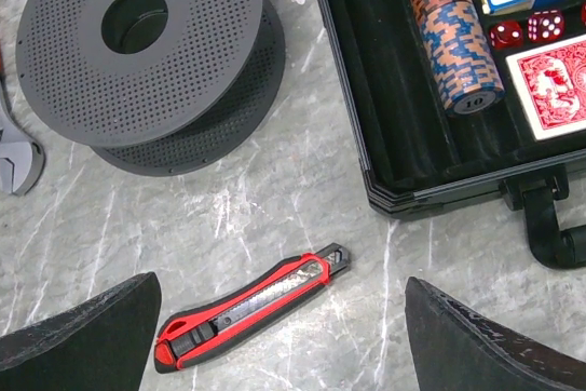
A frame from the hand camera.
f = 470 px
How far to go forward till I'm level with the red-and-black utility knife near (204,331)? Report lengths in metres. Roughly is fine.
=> Close to 0.07 metres.
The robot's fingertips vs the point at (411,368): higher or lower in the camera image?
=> The robot's fingertips are higher in the camera image.
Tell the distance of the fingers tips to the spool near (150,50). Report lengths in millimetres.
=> roughly 255 millimetres
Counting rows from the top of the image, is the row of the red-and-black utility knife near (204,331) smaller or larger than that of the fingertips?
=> The row number is larger for the red-and-black utility knife near (204,331).
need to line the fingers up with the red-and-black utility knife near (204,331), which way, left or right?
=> I'm going with left.
